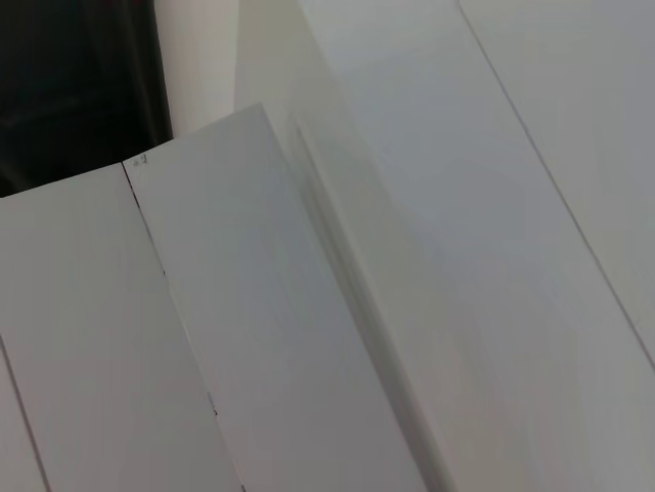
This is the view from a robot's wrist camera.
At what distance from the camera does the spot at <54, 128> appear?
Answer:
13.0 feet, roughly.
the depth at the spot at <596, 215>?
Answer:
Close to 2.0 feet.
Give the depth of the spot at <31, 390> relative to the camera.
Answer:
Close to 4.7 feet.
